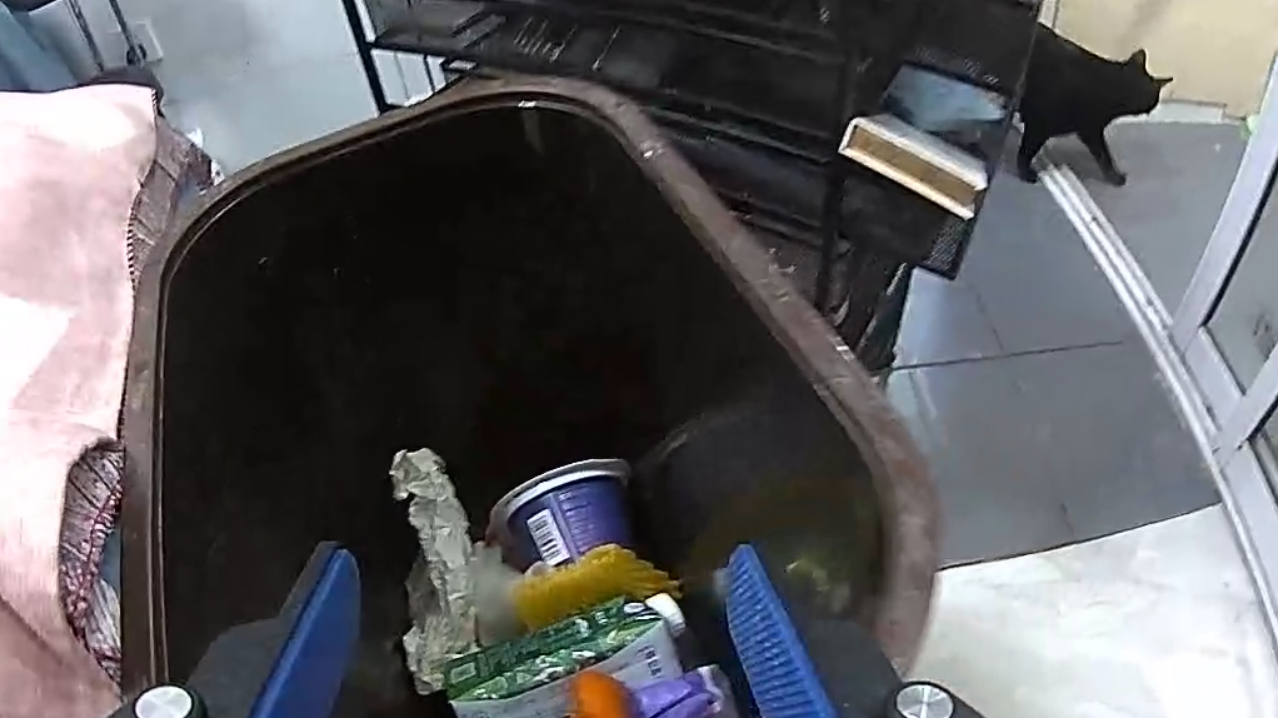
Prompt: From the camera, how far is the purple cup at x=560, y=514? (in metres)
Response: 0.431 m

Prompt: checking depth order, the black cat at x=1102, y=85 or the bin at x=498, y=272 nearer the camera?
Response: The bin

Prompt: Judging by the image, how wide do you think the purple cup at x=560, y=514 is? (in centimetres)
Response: 5.2 cm

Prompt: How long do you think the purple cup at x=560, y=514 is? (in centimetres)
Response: 8.4 cm

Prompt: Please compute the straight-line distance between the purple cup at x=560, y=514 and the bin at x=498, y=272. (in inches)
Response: 5.7 in

